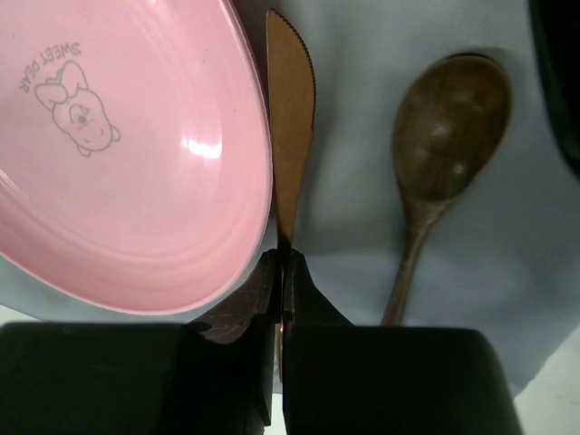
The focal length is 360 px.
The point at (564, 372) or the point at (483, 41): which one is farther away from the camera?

point at (564, 372)

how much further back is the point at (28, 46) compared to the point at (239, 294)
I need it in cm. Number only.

4.7

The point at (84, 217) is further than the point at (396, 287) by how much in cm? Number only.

3.5

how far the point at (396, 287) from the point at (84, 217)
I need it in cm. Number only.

16.3

